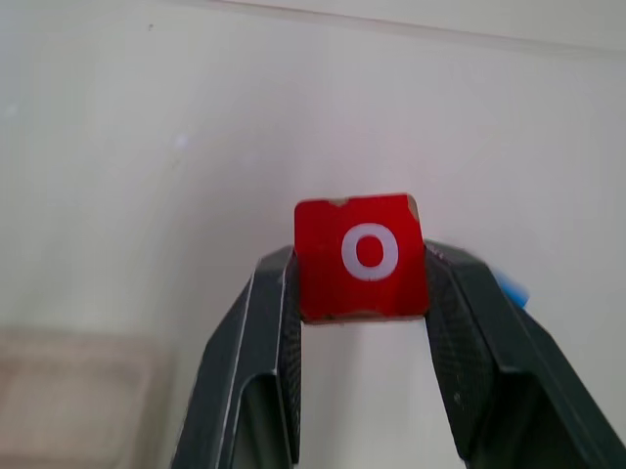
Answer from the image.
From this vantage point, how far off is the surface at x=243, y=323? Reply in plain English.
67 millimeters from the camera.
What's the camera depth reading for the surface at x=159, y=227? Reply in plain English.
It's about 163 millimeters away.
Report the point-to-point distance between the surface at x=159, y=227 and the surface at x=462, y=360. Reply in plain English.
Close to 134 millimeters.
Which is the more distant of the surface at x=248, y=363 and the surface at x=334, y=212? Reply in plain English.
The surface at x=334, y=212 is the farther one.
